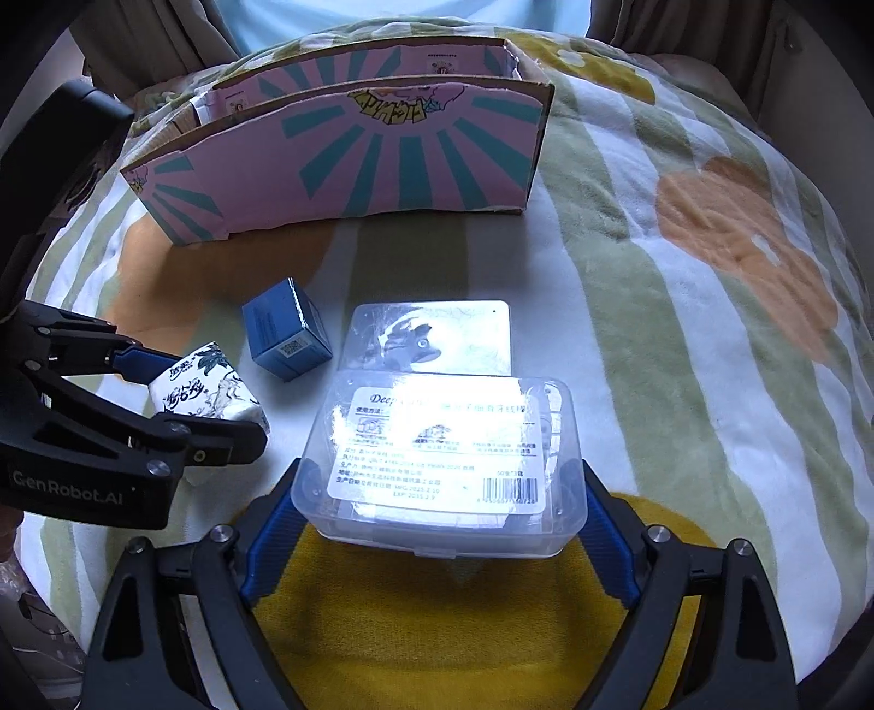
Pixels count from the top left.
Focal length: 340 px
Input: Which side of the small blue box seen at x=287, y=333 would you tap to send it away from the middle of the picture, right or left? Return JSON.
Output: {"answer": "right"}
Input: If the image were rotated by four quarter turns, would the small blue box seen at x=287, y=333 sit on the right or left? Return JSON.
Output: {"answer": "left"}
